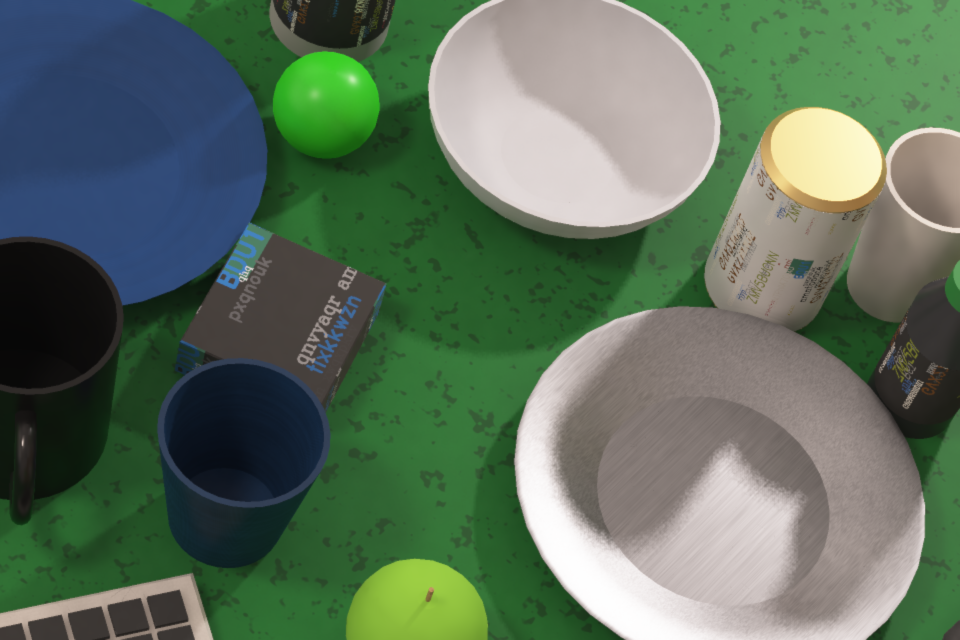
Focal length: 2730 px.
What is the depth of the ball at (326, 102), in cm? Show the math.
True span ~ 5.6 cm
Opposite edges: (326, 52), (326, 158)
Span in pixels = 158 - 52 = 106 px
Depth = focal length * true span / span in pixels = 2730 * 5.6 / 106 = 144.2 cm
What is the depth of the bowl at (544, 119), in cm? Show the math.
True span ~ 15.9 cm
Opposite edges: (431, 119), (719, 119)
Span in pixels = 719 - 431 = 288 px
Depth = focal length * true span / span in pixels = 2730 * 15.9 / 288 = 150.7 cm
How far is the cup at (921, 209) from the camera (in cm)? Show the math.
True span ~ 11.2 cm
Opposite edges: (885, 320), (948, 130)
Span in pixels = sqrt((948 - 885)**2 + (320 - 130)**2) = 200 px
Depth = focal length * true span / span in pixels = 2730 * 11.2 / 200 = 152.9 cm
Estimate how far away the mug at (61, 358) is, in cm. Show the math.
True span ~ 12.4 cm
Opposite edges: (61, 491), (62, 243)
Span in pixels = sqrt((62 - 61)**2 + (491 - 243)**2) = 248 px
Depth = focal length * true span / span in pixels = 2730 * 12.4 / 248 = 136.5 cm
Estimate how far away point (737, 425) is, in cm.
141.8
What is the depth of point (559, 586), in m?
1.35
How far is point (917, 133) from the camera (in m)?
1.42
